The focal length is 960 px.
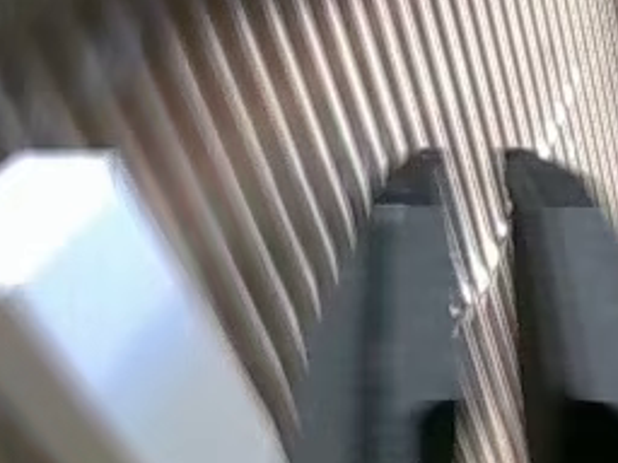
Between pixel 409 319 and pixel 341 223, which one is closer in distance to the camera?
pixel 409 319

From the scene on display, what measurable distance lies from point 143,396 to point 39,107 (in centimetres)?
4.1

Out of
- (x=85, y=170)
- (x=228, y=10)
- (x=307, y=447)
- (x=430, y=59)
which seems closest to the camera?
(x=307, y=447)

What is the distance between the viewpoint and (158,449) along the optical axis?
0.411 feet

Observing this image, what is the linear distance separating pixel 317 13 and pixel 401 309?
10.5 cm

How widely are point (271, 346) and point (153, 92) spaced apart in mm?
52

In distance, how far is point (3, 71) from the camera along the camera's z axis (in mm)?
126

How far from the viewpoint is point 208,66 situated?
0.512 ft

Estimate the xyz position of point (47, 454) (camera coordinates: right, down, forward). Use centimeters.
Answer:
(-3.3, 2.8, 12.7)

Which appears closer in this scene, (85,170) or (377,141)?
(85,170)

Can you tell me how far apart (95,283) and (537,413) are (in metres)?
0.057

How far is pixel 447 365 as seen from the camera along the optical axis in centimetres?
7.9

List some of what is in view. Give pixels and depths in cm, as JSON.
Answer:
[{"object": "white door handle", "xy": [100, 324], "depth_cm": 11.7}]

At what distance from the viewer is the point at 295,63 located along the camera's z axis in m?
0.174

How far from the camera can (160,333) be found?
0.410 ft

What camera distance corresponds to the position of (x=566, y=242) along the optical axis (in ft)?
0.287

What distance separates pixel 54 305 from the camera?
0.365 feet

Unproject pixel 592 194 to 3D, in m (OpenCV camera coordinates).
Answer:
(0.029, -0.004, 0.095)
